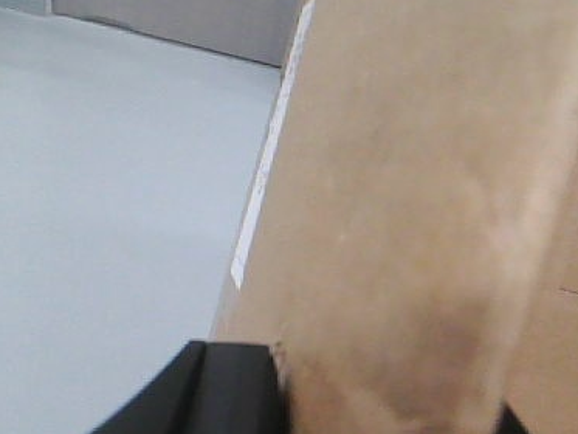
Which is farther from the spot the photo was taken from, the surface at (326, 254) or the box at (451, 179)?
The more distant is the surface at (326, 254).
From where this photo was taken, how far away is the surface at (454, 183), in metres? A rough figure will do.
Estimated at 0.08 m.
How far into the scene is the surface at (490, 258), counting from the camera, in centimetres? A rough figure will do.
That's 7 cm.
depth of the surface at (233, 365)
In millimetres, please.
It's roughly 110 mm from the lens.
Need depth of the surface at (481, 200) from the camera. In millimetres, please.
77 mm, roughly.
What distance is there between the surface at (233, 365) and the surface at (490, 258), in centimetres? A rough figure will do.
It's about 5 cm.
